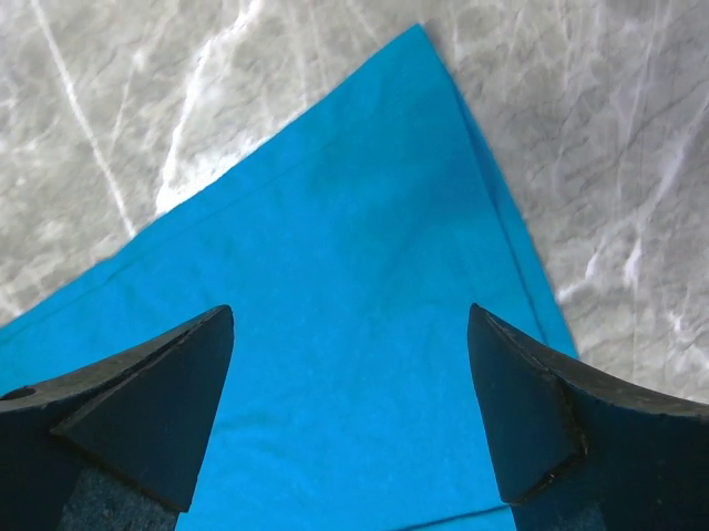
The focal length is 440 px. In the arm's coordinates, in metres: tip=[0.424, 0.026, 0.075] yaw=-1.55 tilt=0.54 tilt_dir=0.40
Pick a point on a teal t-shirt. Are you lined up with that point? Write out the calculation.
Teal t-shirt: pixel (332, 254)
Spot straight below the gripper: (381, 257)
Error right in the image ≈ -0.023 m
Error up in the image ≈ -0.001 m
Image right, in the arm's axes = (cos(yaw), sin(yaw)) = (cos(-1.55), sin(-1.55)) = (0.021, -1.000)
Image up, in the arm's axes = (-sin(yaw), cos(yaw)) = (1.000, 0.021)
Move = error right * image right + error up * image up = -0.023 * (0.021, -1.000) + (-0.001) * (1.000, 0.021) = (-0.001, 0.023) m
Goal = tip + move = (0.424, 0.026) + (-0.001, 0.023) = (0.423, 0.049) m
Length of the move = sqrt((-0.001)^2 + 0.023^2) = 0.023 m
Lined up (within 0.02 m)? 0.023 >= 0.02, so no
